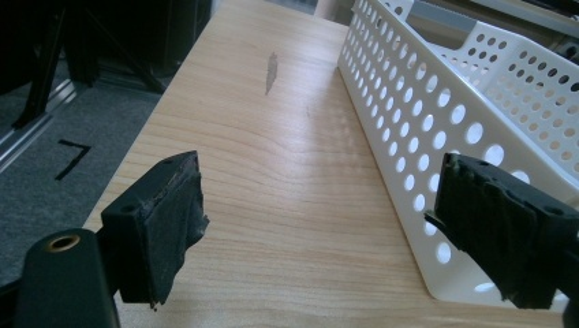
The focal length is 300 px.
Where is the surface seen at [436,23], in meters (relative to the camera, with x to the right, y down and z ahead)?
(0.161, -0.154, 0.323)

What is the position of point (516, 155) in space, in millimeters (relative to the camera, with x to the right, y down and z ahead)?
(69, -3, 90)

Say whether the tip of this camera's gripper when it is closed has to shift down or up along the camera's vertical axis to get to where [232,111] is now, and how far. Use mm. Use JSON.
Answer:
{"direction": "up", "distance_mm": 45}

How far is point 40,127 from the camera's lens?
0.977 meters

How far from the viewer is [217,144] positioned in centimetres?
18.1

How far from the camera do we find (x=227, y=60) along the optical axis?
26.6 centimetres

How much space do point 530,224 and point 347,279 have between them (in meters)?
0.087

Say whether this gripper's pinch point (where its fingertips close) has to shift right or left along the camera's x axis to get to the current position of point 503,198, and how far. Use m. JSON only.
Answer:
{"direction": "right", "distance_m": 0.043}

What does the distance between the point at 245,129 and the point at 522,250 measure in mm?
162

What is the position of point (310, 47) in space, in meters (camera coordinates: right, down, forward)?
(0.025, -0.140, 0.353)

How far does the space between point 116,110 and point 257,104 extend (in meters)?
1.141

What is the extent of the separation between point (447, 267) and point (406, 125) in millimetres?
86

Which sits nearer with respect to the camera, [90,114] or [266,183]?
[266,183]

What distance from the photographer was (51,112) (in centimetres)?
104.2

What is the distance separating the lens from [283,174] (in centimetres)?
17.8

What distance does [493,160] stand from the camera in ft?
0.325

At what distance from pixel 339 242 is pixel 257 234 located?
0.140 ft

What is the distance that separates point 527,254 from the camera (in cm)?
6.5

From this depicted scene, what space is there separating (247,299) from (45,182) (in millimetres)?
993

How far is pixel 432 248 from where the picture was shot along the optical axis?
144 millimetres

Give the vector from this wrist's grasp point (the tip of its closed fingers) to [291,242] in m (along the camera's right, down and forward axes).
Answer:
(-0.009, 0.031, 0.030)

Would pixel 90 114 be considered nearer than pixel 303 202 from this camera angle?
No

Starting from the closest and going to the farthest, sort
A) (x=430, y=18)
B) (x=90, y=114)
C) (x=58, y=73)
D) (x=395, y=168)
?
(x=395, y=168)
(x=430, y=18)
(x=90, y=114)
(x=58, y=73)

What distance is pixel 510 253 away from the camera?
2.78 inches

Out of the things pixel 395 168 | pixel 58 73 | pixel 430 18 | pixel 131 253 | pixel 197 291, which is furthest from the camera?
pixel 58 73

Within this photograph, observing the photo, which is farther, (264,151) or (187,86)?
(187,86)

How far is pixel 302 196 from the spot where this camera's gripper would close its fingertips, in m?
0.056
